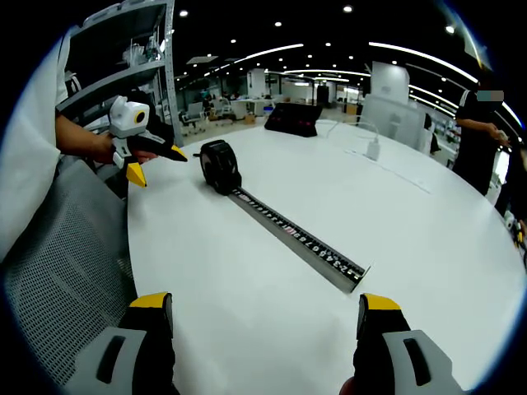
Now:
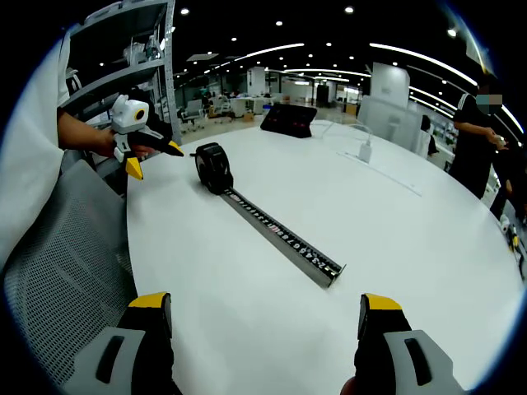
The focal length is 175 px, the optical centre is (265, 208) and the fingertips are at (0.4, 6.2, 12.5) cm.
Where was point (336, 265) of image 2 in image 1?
[358, 268]
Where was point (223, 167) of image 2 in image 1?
[231, 165]
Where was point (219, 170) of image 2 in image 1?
[227, 169]
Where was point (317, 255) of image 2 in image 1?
[338, 258]
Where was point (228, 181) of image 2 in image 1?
[236, 180]
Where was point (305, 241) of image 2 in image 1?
[325, 243]
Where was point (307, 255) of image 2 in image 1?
[328, 258]
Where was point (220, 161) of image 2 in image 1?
[227, 158]
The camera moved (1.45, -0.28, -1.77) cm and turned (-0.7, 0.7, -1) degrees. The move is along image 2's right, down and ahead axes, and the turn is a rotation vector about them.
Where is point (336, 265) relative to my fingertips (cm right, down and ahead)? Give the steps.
Match in image 1: (358, 268)
Lens distortion: too large to triangulate
Estimated depth ~ 17.8 cm
Right of the camera ~ 8.0 cm
Down from the camera ~ 6.4 cm
From the fingertips = (right, down, depth) - fingertips = (8.0, 6.4, 17.8) - (0.4, 6.2, 12.5) = (7.6, 0.2, 5.3) cm
Between the fingers? no
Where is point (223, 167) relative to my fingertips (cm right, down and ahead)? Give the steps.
Match in image 1: (231, 165)
Lens distortion: small
With the camera's turn undone = (231, 165) rotated by (0.7, -0.7, 1) degrees = (229, 162)
Shift in x = 229 - 223 = 6 px, too small to triangulate
Estimated depth ~ 29.5 cm
Right of the camera ~ -7.3 cm
Down from the camera ~ -7.2 cm
From the fingertips = (right, down, depth) - fingertips = (-7.3, -7.2, 29.5) - (0.4, 6.2, 12.5) = (-7.7, -13.4, 17.0) cm
Between the fingers? no
